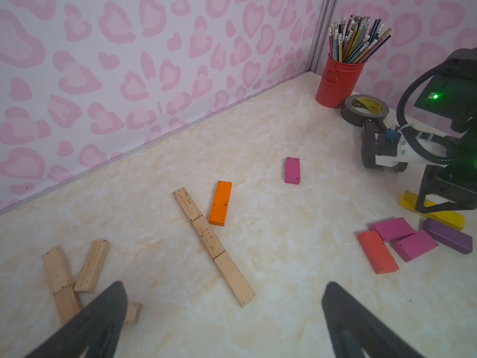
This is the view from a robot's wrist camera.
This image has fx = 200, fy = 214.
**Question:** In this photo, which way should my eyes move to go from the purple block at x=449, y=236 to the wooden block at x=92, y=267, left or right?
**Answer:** Left.

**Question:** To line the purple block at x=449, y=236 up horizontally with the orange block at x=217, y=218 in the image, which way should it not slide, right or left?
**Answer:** Right.

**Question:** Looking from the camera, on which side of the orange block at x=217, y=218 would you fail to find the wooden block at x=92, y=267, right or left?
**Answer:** Right.

